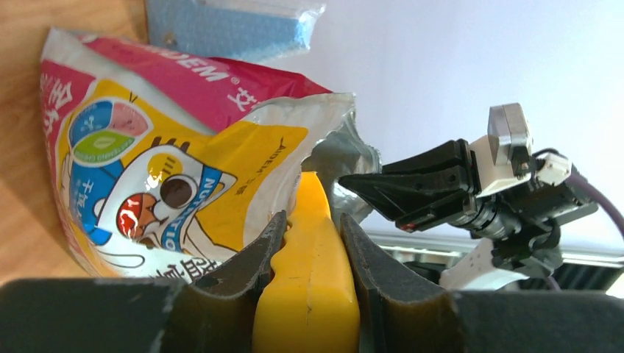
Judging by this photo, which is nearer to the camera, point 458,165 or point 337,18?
point 458,165

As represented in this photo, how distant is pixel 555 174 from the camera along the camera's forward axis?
294 millimetres

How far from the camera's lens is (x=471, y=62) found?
0.606m

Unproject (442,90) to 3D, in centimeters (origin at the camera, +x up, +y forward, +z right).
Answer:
(18.4, 65.6, 25.8)

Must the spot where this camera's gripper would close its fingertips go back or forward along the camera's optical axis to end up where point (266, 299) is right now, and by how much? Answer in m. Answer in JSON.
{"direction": "back", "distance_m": 0.080}

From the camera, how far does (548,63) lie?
0.573 m

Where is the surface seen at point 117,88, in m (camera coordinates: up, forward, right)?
(0.071, 0.246, -0.157)

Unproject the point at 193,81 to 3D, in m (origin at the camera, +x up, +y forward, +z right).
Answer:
(0.082, 0.265, -0.104)

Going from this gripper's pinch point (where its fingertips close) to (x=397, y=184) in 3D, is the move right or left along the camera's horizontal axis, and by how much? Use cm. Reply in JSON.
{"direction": "right", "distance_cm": 8.0}

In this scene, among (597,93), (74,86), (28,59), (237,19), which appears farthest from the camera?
(597,93)

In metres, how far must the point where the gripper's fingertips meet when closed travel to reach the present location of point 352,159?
0.187

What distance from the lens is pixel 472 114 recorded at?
673 mm

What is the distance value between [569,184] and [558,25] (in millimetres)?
394

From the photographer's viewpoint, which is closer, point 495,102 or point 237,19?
point 237,19

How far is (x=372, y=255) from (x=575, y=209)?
1.047 ft

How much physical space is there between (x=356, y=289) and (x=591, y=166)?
849mm

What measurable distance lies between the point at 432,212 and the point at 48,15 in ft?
1.361

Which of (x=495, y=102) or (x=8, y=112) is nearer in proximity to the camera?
(x=8, y=112)

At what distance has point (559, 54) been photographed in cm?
55.9

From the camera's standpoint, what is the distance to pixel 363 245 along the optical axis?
10.4 centimetres

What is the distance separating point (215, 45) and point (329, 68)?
1.068 feet

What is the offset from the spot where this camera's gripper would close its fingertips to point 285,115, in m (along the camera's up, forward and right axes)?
(0.062, 0.075, -0.022)

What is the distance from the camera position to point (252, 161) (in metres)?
0.215

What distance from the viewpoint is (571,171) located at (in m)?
0.301

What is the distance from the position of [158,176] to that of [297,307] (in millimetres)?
184

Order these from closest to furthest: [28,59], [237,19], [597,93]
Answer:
[28,59], [237,19], [597,93]

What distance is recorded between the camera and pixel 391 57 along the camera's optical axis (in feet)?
2.084
